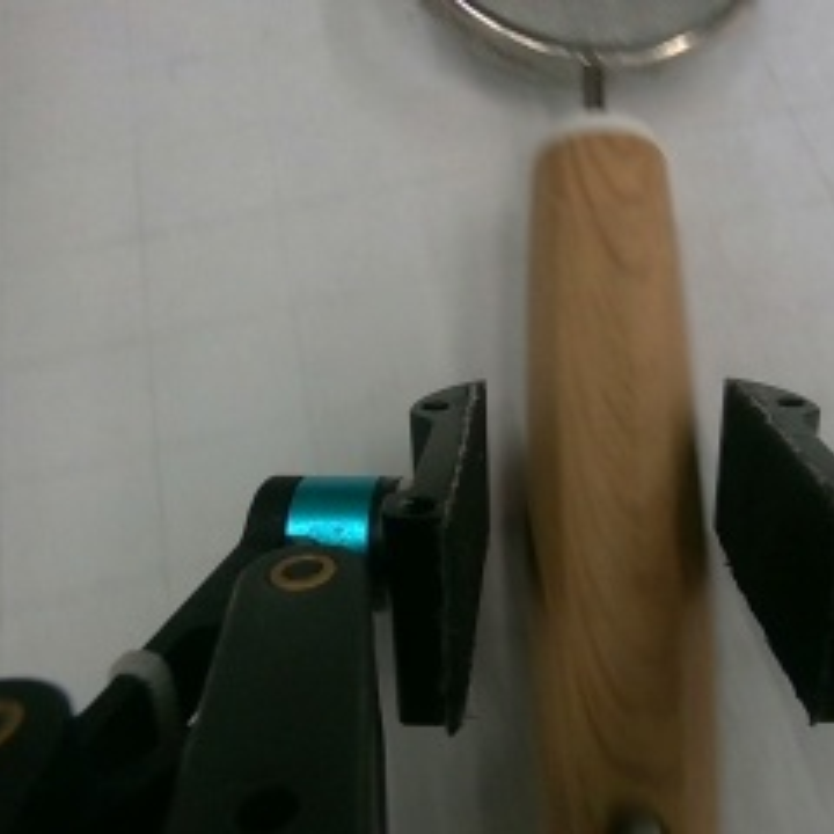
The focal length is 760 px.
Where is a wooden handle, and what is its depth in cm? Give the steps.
Position in the image: (623, 634)
Edges: (528, 486), (695, 479)
Apparent size = √((695 − 528)² + (486 − 479)²) = 167 px
True size ≈ 2.3 cm
Distance = focal length × true size / apparent size = 760 × 2.3 / 167 = 10.5 cm
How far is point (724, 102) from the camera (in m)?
0.142
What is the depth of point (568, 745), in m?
0.092
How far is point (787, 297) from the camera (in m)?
0.126
